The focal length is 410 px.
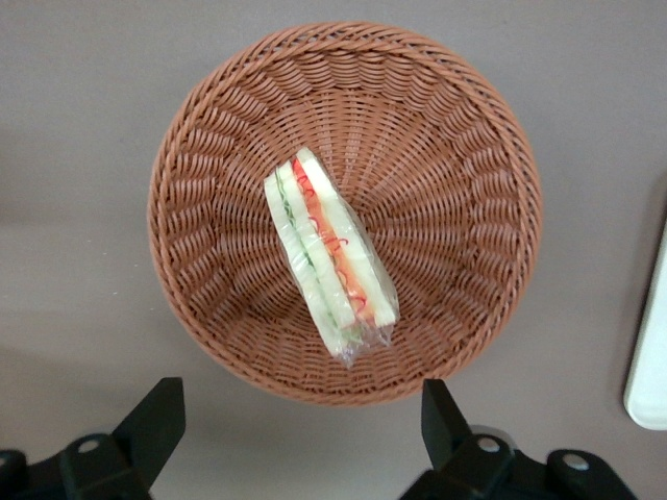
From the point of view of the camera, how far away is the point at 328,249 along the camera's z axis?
264mm

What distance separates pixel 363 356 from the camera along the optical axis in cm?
36.3

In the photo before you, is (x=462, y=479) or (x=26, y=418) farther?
(x=26, y=418)

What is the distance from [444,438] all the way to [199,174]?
266 millimetres

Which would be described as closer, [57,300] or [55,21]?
[55,21]

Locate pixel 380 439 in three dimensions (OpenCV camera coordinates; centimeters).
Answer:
(4.6, 19.0, 41.7)

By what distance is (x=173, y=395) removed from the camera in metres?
0.139

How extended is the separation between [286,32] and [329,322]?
0.187 m

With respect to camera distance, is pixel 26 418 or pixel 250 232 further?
pixel 26 418

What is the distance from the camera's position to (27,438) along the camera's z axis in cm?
41.9

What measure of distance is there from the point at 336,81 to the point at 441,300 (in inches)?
7.96

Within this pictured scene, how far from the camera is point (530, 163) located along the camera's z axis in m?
0.280

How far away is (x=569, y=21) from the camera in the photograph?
0.307 meters

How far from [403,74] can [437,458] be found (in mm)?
248

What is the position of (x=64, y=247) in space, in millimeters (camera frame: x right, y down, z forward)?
(-245, -7, 361)

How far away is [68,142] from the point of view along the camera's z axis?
0.335 metres

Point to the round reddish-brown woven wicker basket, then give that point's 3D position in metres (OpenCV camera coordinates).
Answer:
(468,155), at (0.104, -0.078, 0.316)

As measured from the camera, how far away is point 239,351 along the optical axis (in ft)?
1.115
